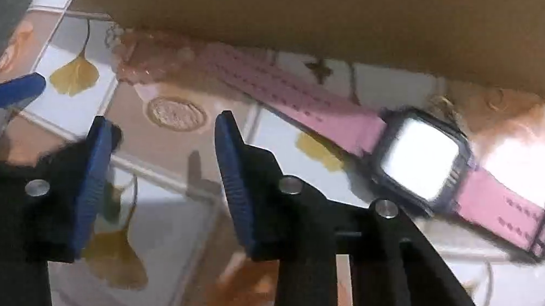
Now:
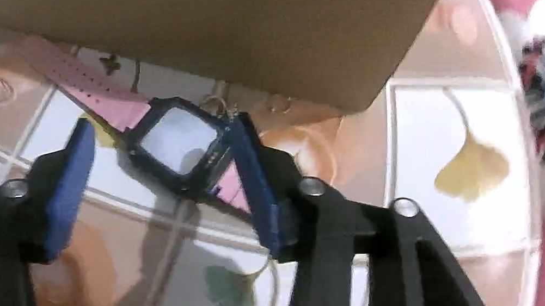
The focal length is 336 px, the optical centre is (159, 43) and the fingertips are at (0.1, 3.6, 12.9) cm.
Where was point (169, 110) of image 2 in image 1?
[405, 124]
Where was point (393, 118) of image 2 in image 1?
out of view
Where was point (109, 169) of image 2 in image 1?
[340, 194]
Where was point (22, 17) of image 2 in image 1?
[181, 22]
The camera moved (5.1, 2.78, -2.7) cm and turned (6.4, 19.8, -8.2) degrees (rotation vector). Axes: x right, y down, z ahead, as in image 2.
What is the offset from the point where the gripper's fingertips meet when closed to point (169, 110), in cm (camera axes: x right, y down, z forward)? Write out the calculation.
Same point in image 1: (405, 124)
Lens distortion: too large to triangulate
Depth by eye ~ 16.4 cm
Right of the camera = (x - centre x) * depth / focal length = (169 - 159) * 16.4 / 336 = 0.5 cm
Down from the camera = (y - centre y) * depth / focal length = (110 - 43) * 16.4 / 336 = 3.3 cm
Offset = (right, down, depth) - fingertips = (0.5, 3.3, 16.4) - (0.1, 3.6, 12.9) = (0.4, -0.3, 3.5) cm
Between the fingers? no
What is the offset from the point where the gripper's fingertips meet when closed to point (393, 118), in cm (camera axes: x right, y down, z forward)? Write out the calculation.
Same point in image 1: out of view, so can't triangulate
Depth by eye ~ 14.5 cm
Right of the camera ~ 12.6 cm
Down from the camera ~ 4.0 cm
Offset = (right, down, depth) - fingertips = (12.6, 4.0, 14.5) - (0.1, 3.6, 12.9) = (12.5, 0.4, 1.6) cm
Between the fingers? no
